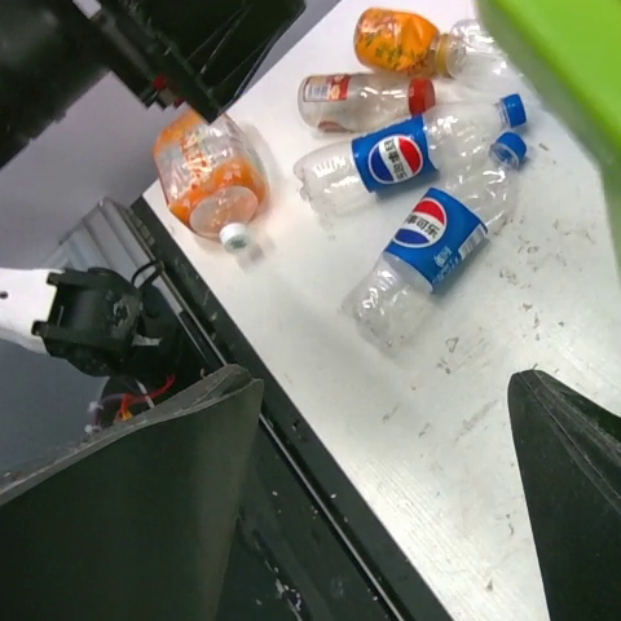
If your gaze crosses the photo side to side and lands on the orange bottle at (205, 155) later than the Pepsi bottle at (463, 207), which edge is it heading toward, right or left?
left

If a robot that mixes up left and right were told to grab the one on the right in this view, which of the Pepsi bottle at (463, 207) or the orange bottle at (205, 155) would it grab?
the orange bottle

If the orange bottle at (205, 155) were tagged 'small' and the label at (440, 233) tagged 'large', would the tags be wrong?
yes

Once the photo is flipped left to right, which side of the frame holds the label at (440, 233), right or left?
left

